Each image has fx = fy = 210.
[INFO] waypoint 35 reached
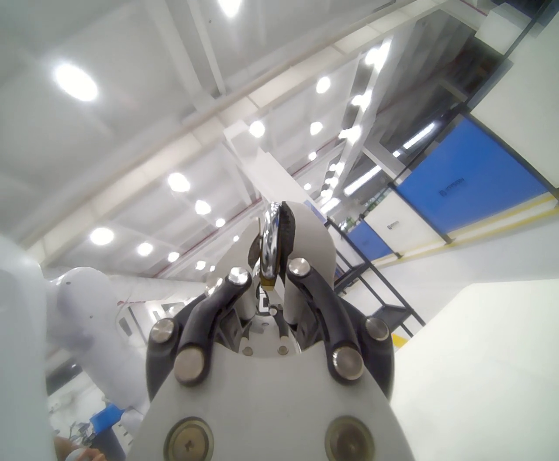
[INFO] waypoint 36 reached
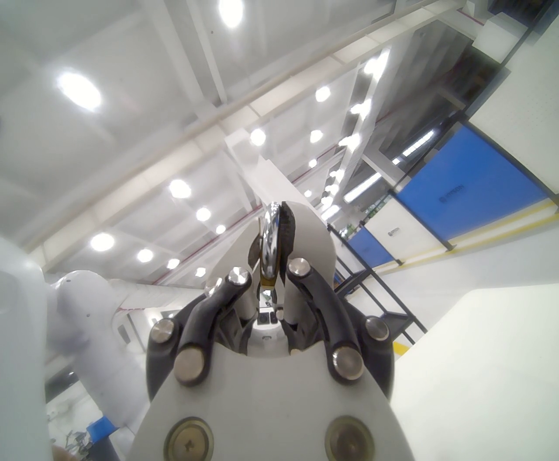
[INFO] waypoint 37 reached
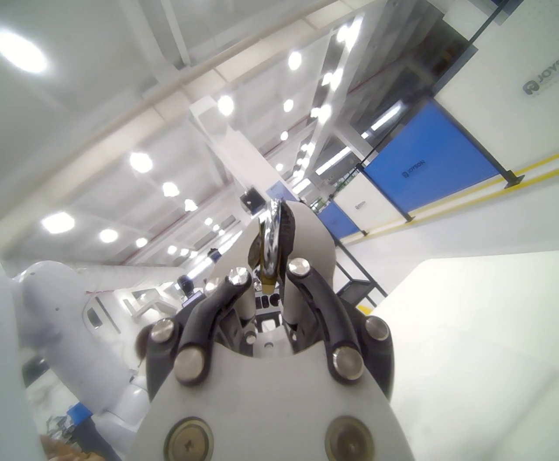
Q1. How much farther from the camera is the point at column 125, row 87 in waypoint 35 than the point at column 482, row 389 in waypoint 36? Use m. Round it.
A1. 1.9

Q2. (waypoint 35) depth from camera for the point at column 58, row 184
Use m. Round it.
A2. 2.5

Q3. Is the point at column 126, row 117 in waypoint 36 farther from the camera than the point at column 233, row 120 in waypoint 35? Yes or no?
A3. no

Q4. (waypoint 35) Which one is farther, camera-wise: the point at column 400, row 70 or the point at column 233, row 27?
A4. point at column 400, row 70

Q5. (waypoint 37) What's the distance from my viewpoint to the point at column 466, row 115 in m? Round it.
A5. 1.7

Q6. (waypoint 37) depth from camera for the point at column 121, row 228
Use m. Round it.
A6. 3.9

